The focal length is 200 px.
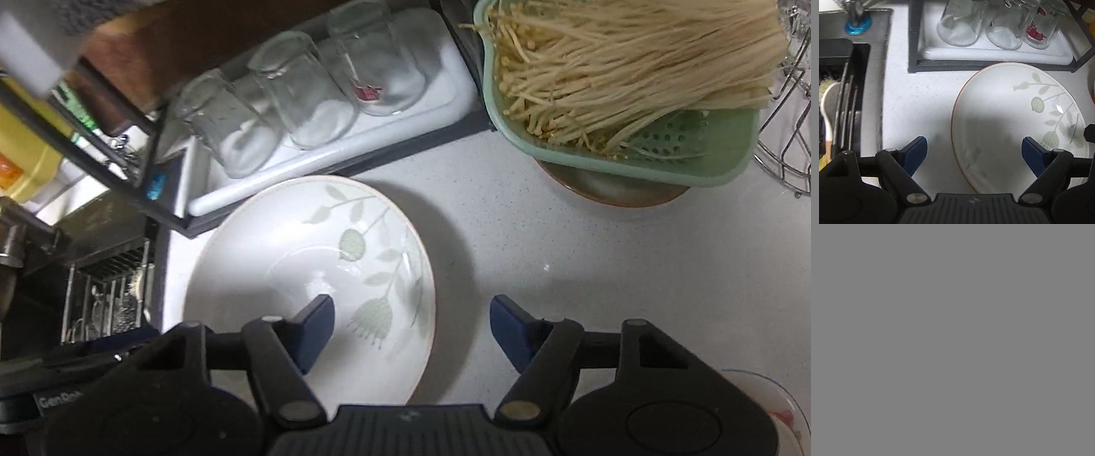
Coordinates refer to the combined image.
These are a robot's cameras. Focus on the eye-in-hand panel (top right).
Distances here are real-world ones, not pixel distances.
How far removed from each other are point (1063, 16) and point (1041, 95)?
5.49 inches

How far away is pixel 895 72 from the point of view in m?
0.23

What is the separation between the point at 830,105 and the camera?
23.5cm

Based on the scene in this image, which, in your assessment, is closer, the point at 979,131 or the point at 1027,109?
the point at 979,131

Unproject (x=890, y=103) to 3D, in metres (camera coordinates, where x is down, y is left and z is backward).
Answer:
(-0.009, 0.076, -0.218)

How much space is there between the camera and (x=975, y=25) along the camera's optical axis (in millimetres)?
257

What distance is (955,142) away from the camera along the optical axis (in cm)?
18.3

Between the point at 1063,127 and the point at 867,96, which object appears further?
the point at 1063,127

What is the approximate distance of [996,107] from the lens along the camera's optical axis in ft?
0.81

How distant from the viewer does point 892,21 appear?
264mm

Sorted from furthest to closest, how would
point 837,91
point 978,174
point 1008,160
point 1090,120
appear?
point 1090,120
point 837,91
point 1008,160
point 978,174

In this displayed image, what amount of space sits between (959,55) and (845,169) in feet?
0.63

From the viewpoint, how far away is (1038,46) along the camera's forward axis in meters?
0.30

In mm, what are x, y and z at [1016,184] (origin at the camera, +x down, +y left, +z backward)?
(86, -68, -213)

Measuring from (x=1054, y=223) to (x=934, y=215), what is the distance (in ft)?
0.12

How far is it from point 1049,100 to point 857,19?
297 millimetres

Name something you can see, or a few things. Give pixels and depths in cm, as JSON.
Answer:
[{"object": "black rack", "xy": [918, 9], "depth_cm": 14.8}]

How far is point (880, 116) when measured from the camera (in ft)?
0.69
